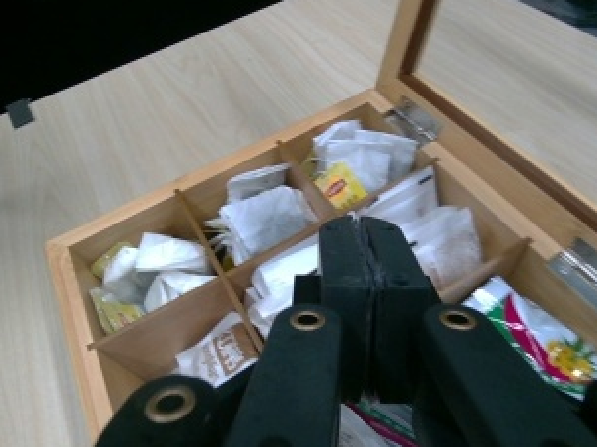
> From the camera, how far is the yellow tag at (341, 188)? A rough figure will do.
26 centimeters.
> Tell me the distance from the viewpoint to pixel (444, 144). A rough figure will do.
25 centimeters.
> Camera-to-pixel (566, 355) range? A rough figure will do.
19 centimeters.
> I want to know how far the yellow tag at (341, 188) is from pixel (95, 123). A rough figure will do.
30 centimeters.
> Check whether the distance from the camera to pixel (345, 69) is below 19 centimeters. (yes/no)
No.
